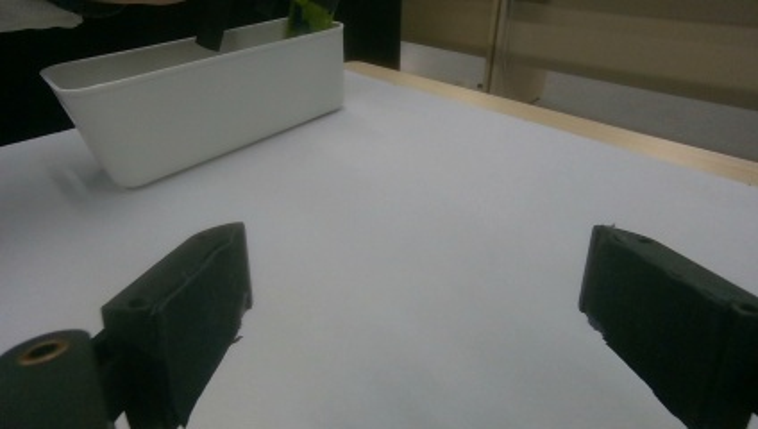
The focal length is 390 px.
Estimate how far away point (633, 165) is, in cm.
35.4
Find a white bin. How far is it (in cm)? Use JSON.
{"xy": [168, 102], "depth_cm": 33.1}
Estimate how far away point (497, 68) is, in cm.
180.8
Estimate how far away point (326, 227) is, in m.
0.299
